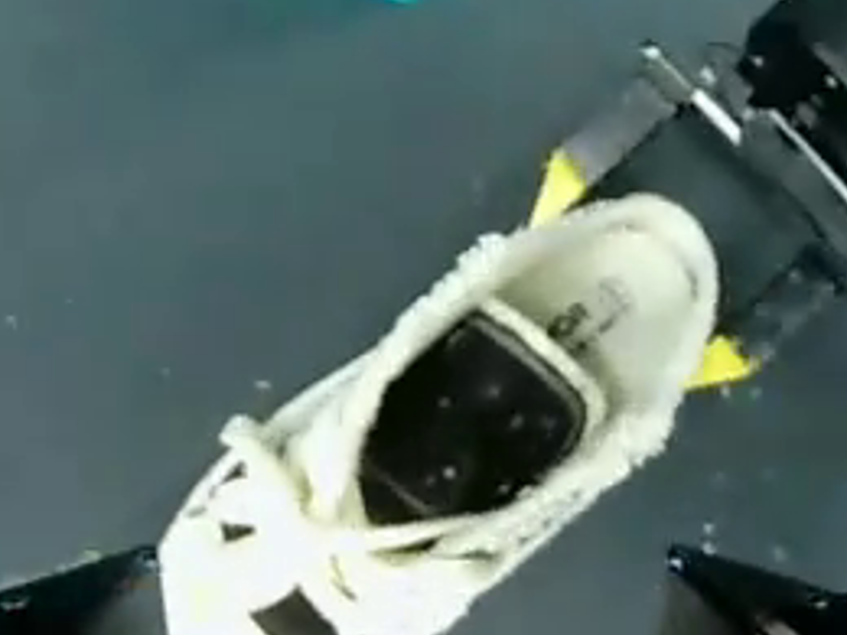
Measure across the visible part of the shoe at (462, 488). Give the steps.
Physical size: about 7.2 cm
Opposite edges: (354, 363), (522, 558)
Apparent size = sqrt((522 - 354)^2 + (558 - 363)^2) = 257 px
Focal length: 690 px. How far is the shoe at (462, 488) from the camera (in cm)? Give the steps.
Distance from the camera = focal length * physical size / apparent size = 690 * 7.2 / 257 = 19.3 cm
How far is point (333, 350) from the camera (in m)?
0.282
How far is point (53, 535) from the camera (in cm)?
24.4
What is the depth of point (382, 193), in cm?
31.0
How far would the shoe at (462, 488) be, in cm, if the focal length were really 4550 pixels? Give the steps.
Distance from the camera = focal length * physical size / apparent size = 4550 * 7.2 / 257 = 127.5 cm
